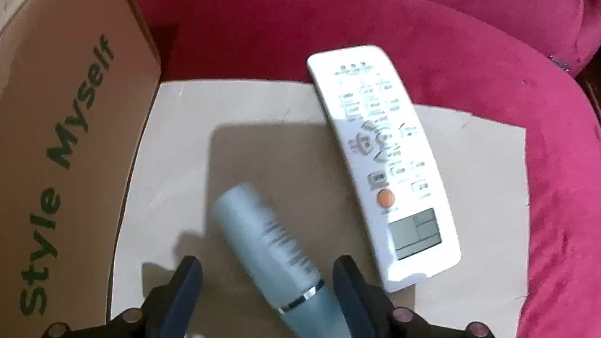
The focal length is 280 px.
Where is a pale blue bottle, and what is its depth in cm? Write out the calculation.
Position in the image: (274, 260)
Opposite edges: (259, 292), (305, 255)
Apparent span = √((305 − 259)² + (292 − 255)²) = 59 px
Physical span ≈ 2.5 cm
Depth = focal length × physical span ÷ apparent span = 280 × 2.5 ÷ 59 = 11.9 cm
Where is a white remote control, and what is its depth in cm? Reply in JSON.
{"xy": [382, 166], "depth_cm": 12.4}
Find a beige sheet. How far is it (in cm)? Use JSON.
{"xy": [476, 166], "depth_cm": 13.5}
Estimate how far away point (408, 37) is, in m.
0.176
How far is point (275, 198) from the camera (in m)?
0.141
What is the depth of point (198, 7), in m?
0.201
